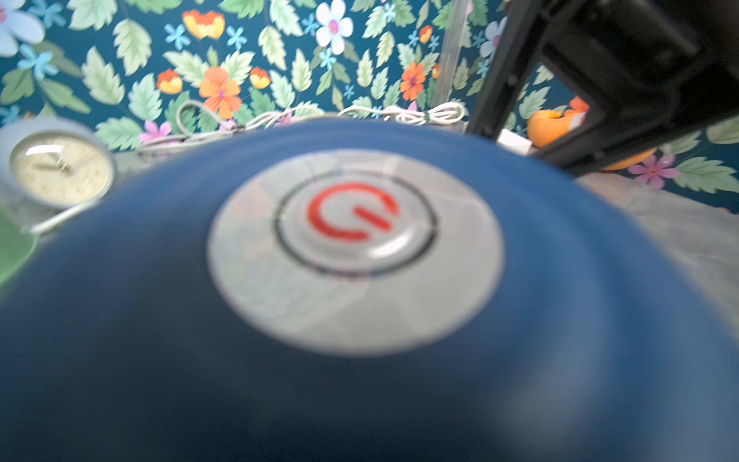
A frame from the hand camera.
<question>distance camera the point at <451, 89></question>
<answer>Roughly 71.4cm.</answer>
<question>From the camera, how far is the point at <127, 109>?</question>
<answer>Somewhere near 41.9cm.</answer>
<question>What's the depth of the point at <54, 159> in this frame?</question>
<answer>The point at <54, 159> sits about 25.2cm away.</answer>
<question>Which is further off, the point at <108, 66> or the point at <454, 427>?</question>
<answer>The point at <108, 66> is the more distant one.</answer>
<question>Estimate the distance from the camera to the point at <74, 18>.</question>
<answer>The point at <74, 18> sits about 34.8cm away.</answer>
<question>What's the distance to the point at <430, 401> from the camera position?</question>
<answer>That's 7.7cm.</answer>
